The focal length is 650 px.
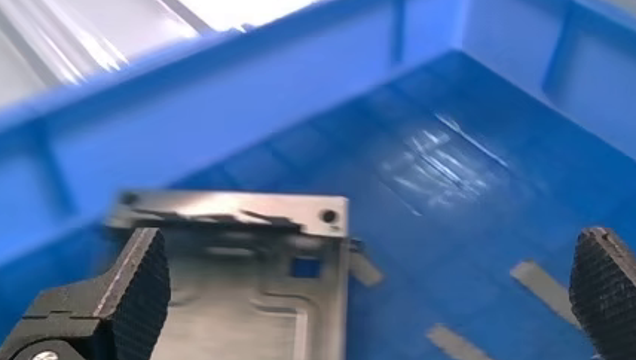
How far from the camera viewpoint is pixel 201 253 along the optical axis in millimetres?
293

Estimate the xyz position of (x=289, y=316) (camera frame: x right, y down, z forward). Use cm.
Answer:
(-1.2, 5.7, 27.1)

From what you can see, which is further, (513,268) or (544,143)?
(544,143)

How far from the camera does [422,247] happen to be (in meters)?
0.315

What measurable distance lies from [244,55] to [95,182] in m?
0.098

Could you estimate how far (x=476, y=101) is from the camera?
1.299 feet

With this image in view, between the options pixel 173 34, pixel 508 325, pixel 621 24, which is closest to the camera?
pixel 508 325

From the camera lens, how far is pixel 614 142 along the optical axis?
366 mm

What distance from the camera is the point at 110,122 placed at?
31.3 centimetres

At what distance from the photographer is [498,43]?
41.0cm

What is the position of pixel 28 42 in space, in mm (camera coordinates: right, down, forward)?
(-197, -94, 452)

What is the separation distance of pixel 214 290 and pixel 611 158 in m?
0.233

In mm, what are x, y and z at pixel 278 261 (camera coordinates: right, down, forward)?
(-17, 36, 290)

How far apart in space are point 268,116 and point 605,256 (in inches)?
10.13

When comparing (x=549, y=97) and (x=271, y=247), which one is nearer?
(x=271, y=247)

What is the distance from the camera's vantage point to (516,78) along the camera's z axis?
40.6 cm

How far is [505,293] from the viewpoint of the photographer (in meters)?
0.294

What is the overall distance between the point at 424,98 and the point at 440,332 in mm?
167

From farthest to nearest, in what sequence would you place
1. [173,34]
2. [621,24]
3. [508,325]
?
[173,34]
[621,24]
[508,325]

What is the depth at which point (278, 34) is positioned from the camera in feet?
1.133

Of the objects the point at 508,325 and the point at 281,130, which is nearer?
the point at 508,325

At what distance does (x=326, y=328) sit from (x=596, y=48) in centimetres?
22.0

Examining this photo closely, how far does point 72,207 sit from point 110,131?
4.2cm
